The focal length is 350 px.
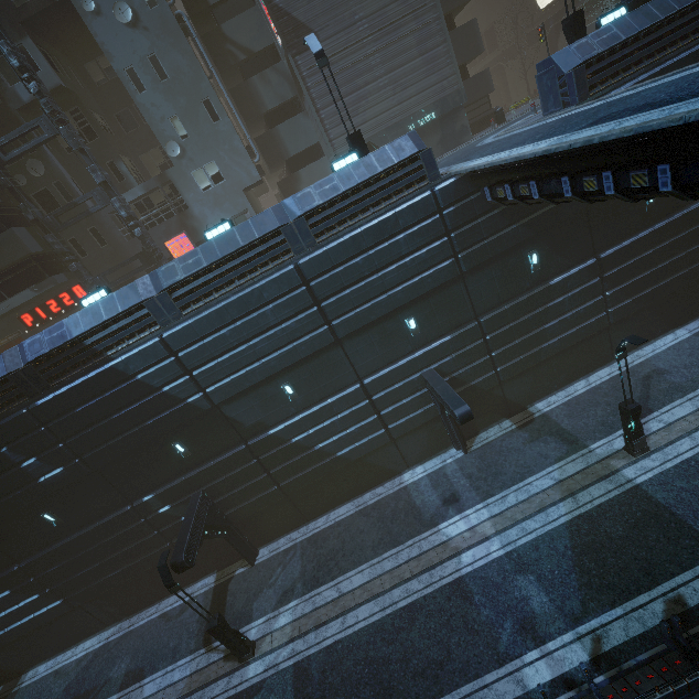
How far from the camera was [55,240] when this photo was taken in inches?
826

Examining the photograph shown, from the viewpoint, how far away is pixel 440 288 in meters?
15.2

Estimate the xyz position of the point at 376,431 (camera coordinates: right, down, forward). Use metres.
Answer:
(1.32, 4.00, 17.18)

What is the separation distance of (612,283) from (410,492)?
536 inches

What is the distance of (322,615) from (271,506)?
5383mm

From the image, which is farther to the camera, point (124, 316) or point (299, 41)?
point (299, 41)

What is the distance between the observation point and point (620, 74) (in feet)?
44.8

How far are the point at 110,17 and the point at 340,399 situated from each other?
2448cm

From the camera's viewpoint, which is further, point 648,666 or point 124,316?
point 124,316

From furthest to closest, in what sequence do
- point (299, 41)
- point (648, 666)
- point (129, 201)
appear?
1. point (129, 201)
2. point (299, 41)
3. point (648, 666)

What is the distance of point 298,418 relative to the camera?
52.6 feet

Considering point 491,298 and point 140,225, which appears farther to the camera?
point 140,225

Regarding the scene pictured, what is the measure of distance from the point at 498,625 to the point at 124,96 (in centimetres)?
3561

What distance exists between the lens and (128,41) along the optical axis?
1990 cm

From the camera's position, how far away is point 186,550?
13619mm

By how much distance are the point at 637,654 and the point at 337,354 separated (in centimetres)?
1292

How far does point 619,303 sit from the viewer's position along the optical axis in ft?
55.6

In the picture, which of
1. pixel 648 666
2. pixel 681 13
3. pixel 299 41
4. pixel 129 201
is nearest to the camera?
pixel 648 666

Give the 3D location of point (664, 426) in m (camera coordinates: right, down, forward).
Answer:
(12.76, 3.10, 14.31)

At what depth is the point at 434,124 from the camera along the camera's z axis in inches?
905

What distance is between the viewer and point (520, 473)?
50.5 feet

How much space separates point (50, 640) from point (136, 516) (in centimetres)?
951

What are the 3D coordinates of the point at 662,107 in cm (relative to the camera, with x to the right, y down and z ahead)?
(622, -482, 701)
